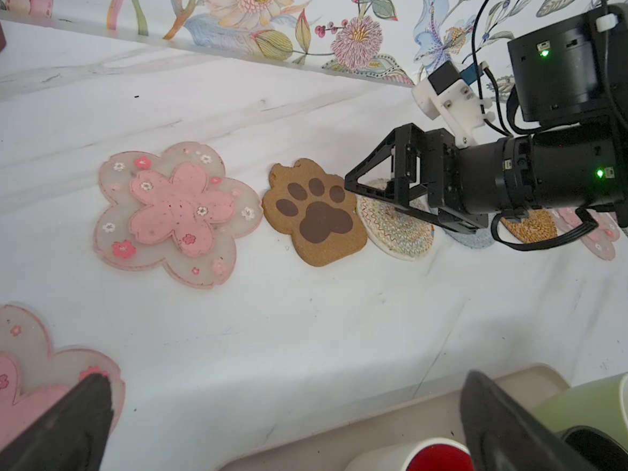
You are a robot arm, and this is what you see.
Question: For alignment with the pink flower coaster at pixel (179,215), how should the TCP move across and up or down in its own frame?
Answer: left: 96mm, then down: 83mm

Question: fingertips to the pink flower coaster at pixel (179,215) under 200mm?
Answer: no

